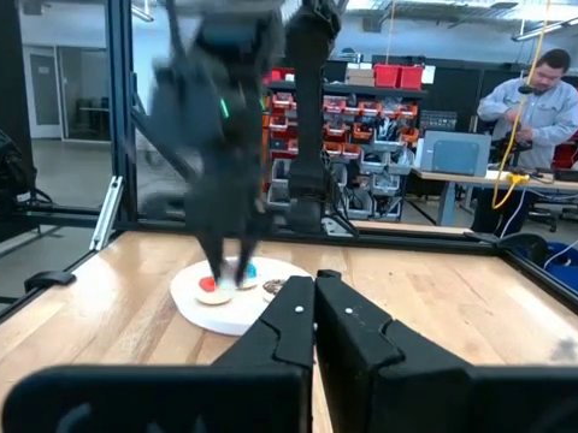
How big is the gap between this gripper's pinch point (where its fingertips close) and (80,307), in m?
0.44

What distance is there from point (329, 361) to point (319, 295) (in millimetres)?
14

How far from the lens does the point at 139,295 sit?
0.50 metres

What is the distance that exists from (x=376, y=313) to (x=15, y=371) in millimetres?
396

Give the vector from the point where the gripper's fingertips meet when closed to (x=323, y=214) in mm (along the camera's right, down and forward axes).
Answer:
(58, -22, 633)

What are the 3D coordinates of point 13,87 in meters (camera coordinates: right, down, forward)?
(-1.784, -0.839, 2.431)

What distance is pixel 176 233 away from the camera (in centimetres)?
72.8

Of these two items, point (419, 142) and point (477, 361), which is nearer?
point (477, 361)

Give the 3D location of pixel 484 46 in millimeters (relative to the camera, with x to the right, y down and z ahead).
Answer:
(2118, -1851, 4295)

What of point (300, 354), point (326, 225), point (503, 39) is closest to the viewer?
point (300, 354)

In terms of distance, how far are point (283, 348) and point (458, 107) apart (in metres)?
4.05

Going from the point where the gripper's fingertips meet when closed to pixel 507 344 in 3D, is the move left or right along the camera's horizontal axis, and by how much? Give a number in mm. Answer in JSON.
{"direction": "right", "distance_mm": 243}

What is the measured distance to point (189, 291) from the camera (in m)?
0.48

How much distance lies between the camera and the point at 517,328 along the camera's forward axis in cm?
48.9

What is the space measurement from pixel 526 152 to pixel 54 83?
14.768 feet

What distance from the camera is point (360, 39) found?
4320 mm

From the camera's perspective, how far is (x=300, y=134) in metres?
0.67

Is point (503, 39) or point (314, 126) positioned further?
point (503, 39)

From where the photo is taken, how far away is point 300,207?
716 mm

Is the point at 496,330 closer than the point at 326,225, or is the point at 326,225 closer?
the point at 496,330

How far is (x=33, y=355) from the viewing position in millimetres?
365

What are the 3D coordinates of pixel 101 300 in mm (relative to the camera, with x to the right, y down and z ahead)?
(-235, 105, 476)

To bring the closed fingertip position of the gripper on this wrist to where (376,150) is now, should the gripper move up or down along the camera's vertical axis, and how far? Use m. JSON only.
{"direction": "up", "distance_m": 0.385}

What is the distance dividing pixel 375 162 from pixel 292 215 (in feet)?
5.17

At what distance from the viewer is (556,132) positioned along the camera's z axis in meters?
2.29

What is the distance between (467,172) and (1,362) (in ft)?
7.07

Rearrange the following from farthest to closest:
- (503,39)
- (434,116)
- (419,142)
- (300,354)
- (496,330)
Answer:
(503,39) → (434,116) → (419,142) → (496,330) → (300,354)
